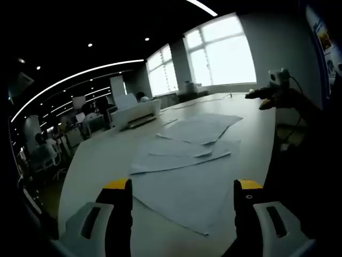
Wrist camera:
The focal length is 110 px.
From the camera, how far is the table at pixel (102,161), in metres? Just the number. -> 0.374
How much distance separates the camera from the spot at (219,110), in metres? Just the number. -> 0.740
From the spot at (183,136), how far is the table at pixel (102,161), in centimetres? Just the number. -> 36.5
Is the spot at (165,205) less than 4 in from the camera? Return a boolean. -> false
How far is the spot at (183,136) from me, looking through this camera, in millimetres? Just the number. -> 461
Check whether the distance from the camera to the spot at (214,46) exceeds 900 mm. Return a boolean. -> true
